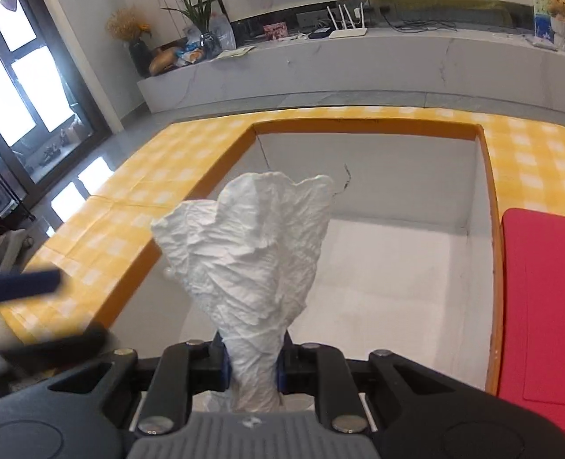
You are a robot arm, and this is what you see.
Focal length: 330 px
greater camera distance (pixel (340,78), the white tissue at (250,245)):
pixel (340,78)
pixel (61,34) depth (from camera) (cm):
172
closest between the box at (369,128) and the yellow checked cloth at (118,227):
box
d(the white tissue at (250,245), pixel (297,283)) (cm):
2
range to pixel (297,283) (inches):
4
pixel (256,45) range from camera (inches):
68
